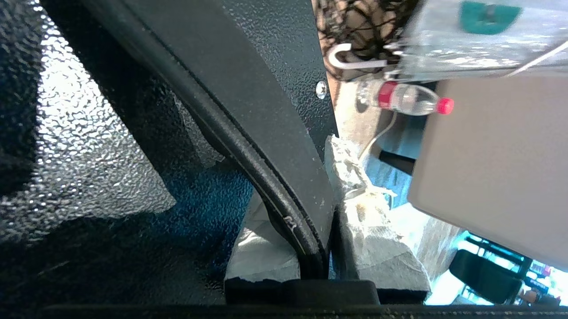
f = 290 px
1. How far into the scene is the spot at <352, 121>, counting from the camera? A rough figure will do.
Depth: 76 centimetres.
